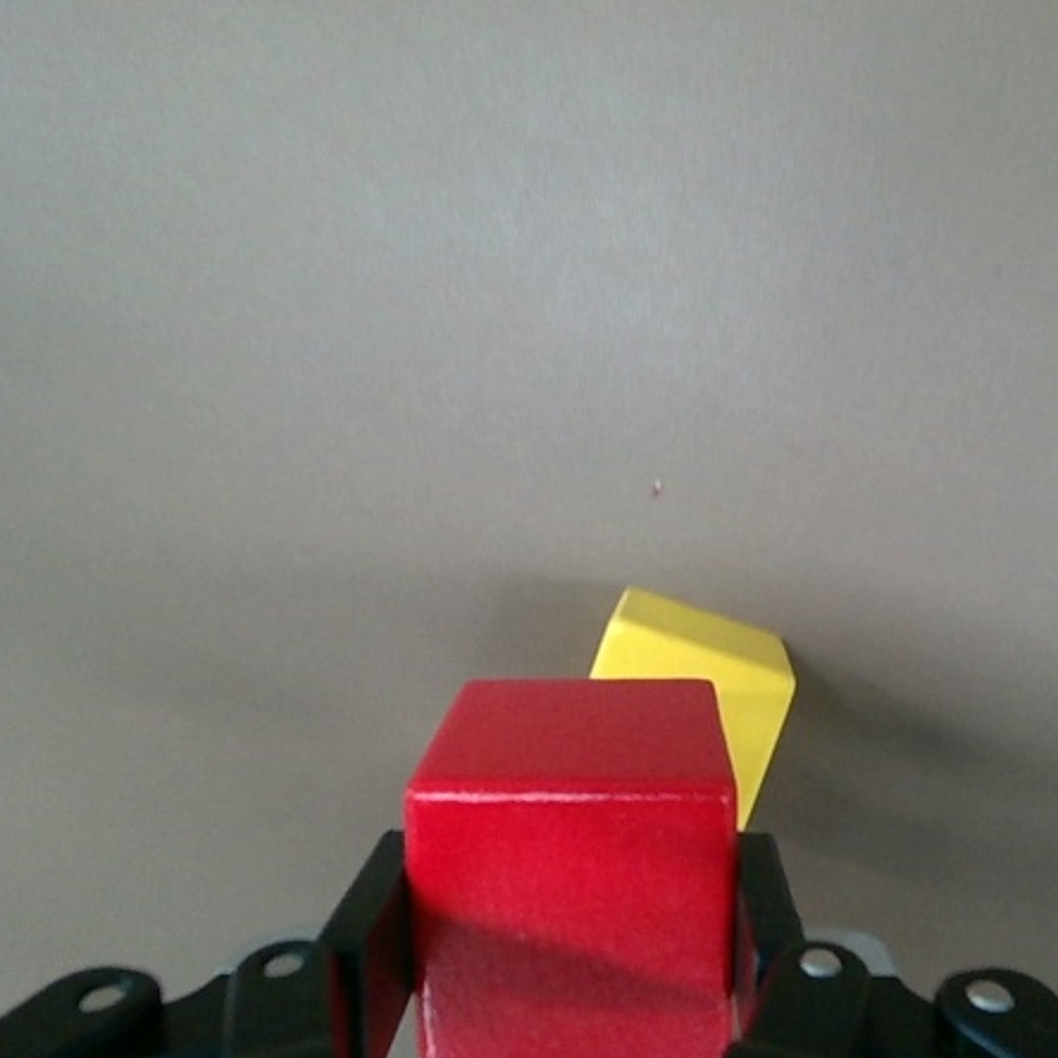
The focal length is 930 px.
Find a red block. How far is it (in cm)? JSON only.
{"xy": [573, 870], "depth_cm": 13.5}
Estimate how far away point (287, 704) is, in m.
0.291
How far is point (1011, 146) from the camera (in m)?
0.257
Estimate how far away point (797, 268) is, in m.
0.265
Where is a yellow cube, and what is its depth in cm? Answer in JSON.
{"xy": [737, 666], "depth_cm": 23.5}
